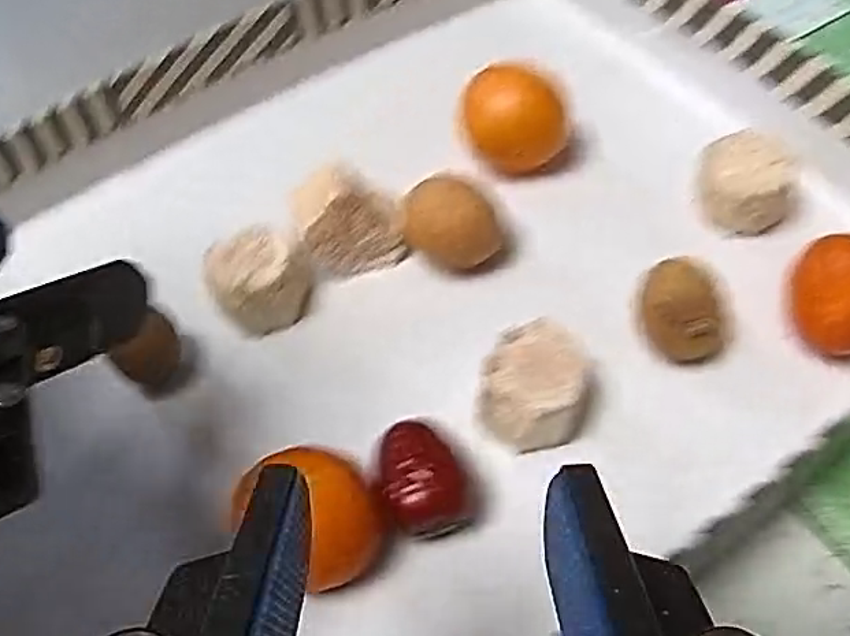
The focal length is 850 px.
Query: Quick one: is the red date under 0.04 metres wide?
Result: Yes
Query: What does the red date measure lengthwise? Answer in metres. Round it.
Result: About 0.03 metres
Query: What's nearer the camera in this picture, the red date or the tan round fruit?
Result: The red date
